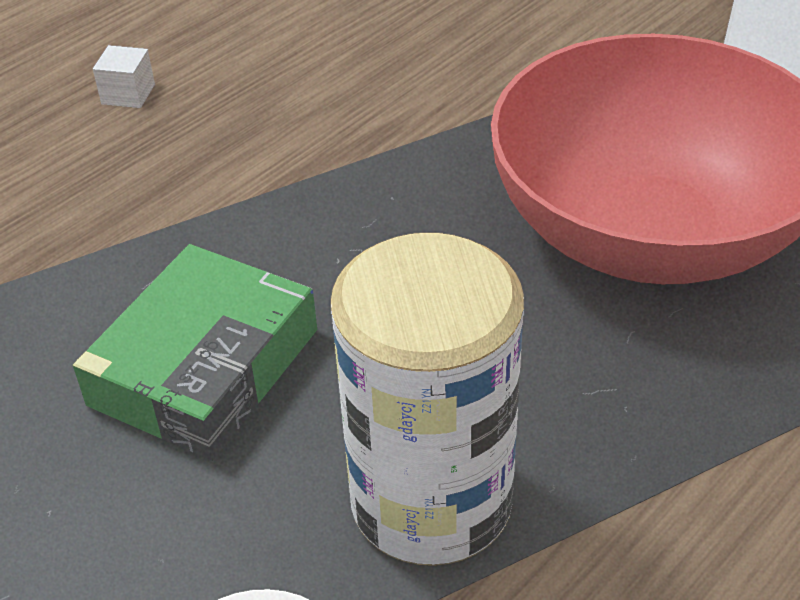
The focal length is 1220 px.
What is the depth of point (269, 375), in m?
0.540
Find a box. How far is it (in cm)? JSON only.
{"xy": [197, 350], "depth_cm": 52.5}
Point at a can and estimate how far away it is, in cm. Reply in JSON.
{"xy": [429, 393], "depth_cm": 40.1}
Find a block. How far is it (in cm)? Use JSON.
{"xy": [124, 76], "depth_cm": 68.9}
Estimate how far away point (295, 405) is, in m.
0.539
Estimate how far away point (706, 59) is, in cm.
63.2
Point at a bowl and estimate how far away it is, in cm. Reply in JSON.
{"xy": [654, 155], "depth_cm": 64.5}
